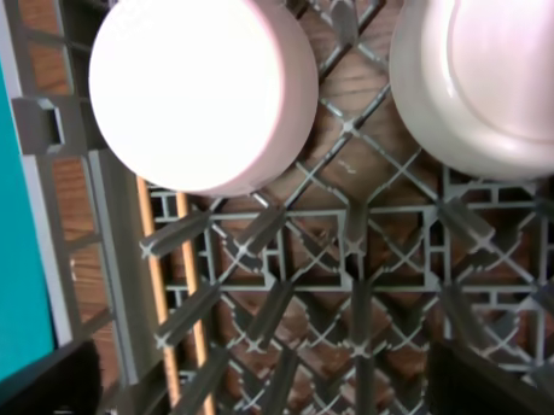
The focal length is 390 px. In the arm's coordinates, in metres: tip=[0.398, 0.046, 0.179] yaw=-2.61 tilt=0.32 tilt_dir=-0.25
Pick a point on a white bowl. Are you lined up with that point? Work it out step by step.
White bowl: at (202, 89)
Going straight down, the gripper lands at: (323, 216)
Error right in the image ≈ -0.050 m
Error up in the image ≈ 0.072 m
Image right, in the arm's axes = (cos(yaw), sin(yaw)) = (cos(-2.61), sin(-2.61)) = (-0.862, -0.507)
Image up, in the arm's axes = (-sin(yaw), cos(yaw)) = (0.507, -0.862)
Move = error right × image right + error up × image up = -0.050 × (-0.862, -0.507) + 0.072 × (0.507, -0.862) = (0.080, -0.037) m
Target = tip + move = (0.398, 0.046) + (0.080, -0.037) = (0.478, 0.009) m
Length of the move = √(0.080² + (-0.037)²) = 0.088 m
Lined up (within 0.02 m)? 0.088 ≥ 0.02, so no
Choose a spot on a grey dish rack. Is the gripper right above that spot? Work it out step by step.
Grey dish rack: at (365, 229)
Going straight down, the gripper lands at: (323, 216)
Error right in the image ≈ 0.026 m
Error up in the image ≈ -0.006 m
Image right, in the arm's axes = (cos(yaw), sin(yaw)) = (cos(-2.61), sin(-2.61)) = (-0.862, -0.507)
Image up, in the arm's axes = (-sin(yaw), cos(yaw)) = (0.507, -0.862)
Move = error right × image right + error up × image up = 0.026 × (-0.862, -0.507) + (-0.006) × (0.507, -0.862) = (-0.025, -0.008) m
Target = tip + move = (0.398, 0.046) + (-0.025, -0.008) = (0.373, 0.038) m
Length of the move = √((-0.025)² + (-0.008)²) = 0.026 m
Lined up (within 0.02 m)? 0.026 ≥ 0.02, so no
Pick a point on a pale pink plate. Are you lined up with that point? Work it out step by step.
Pale pink plate: at (519, 79)
Going straight down, the gripper lands at: (323, 216)
Error right in the image ≈ 0.077 m
Error up in the image ≈ 0.074 m
Image right, in the arm's axes = (cos(yaw), sin(yaw)) = (cos(-2.61), sin(-2.61)) = (-0.862, -0.507)
Image up, in the arm's axes = (-sin(yaw), cos(yaw)) = (0.507, -0.862)
Move = error right × image right + error up × image up = 0.077 × (-0.862, -0.507) + 0.074 × (0.507, -0.862) = (-0.029, -0.103) m
Target = tip + move = (0.398, 0.046) + (-0.029, -0.103) = (0.369, -0.057) m
Length of the move = √((-0.029)² + (-0.103)²) = 0.107 m
Lined up (within 0.02 m)? 0.107 ≥ 0.02, so no
